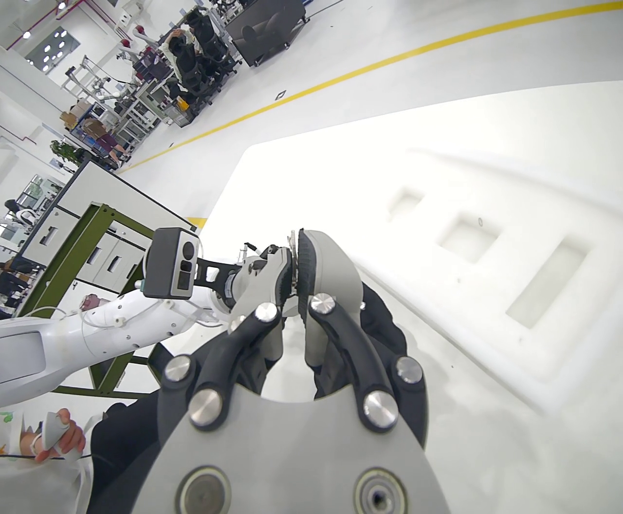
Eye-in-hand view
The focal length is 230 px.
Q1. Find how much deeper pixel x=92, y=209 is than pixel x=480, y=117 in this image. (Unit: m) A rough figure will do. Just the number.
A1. 0.59

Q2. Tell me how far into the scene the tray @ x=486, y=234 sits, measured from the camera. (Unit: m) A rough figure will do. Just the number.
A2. 0.25

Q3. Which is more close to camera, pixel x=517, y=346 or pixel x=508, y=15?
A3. pixel x=517, y=346

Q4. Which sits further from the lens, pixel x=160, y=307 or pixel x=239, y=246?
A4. pixel x=239, y=246

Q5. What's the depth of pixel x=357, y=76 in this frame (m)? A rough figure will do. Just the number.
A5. 1.79

